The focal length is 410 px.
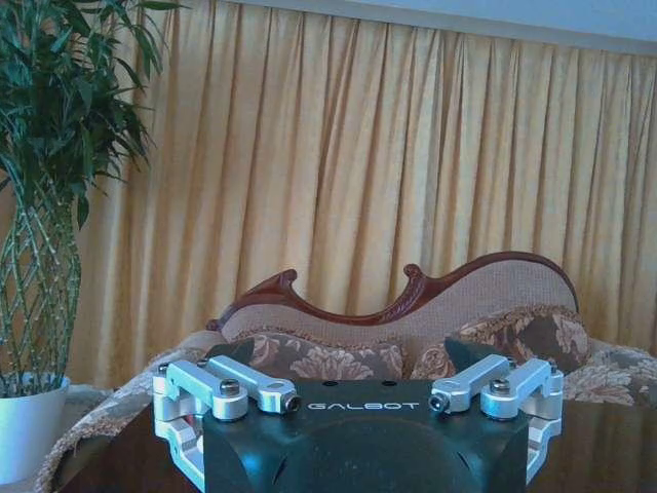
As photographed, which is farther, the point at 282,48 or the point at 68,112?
the point at 282,48

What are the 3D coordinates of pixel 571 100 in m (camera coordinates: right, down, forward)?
(1.465, -0.921, 2.442)

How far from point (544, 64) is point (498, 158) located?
642mm

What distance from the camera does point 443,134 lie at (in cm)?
240.9

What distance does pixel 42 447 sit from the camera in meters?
1.624

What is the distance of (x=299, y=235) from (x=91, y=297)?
4.006 ft

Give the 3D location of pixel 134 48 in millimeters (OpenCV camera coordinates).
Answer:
(-1098, -1140, 2257)

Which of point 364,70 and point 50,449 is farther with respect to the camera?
point 364,70

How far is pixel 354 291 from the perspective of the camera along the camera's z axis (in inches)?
94.03

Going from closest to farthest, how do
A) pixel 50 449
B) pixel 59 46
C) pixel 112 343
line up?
pixel 59 46, pixel 50 449, pixel 112 343

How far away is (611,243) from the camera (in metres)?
2.440

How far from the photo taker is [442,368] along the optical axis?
5.093 ft

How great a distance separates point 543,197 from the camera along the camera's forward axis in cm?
244.6

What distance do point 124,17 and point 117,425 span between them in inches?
69.27

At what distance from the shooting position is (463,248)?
241.0 cm

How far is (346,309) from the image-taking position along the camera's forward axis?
2.364 m

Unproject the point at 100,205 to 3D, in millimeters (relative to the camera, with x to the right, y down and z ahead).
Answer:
(-1294, -257, 2261)

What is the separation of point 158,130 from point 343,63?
3.707ft

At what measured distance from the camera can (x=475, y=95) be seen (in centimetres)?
240.1

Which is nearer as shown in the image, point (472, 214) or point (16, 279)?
point (16, 279)

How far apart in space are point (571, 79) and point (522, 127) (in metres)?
0.426

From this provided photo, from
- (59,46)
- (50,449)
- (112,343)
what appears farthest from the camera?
(112,343)

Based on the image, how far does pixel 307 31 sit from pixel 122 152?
123.5cm
